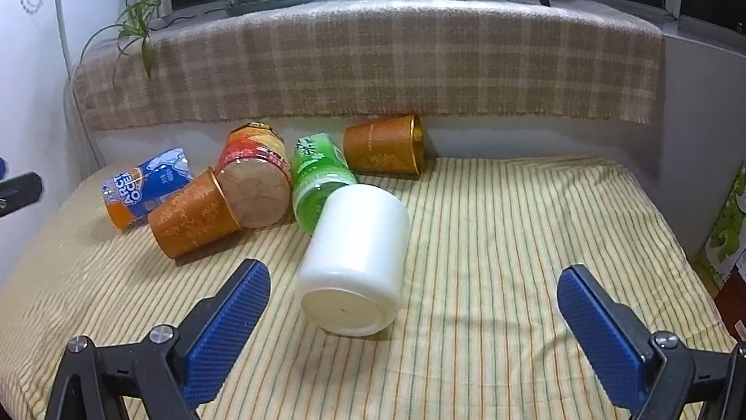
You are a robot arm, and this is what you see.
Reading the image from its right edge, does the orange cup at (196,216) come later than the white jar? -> yes
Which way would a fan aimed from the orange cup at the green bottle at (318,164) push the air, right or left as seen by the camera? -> right
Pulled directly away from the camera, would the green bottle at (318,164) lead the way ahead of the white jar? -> yes
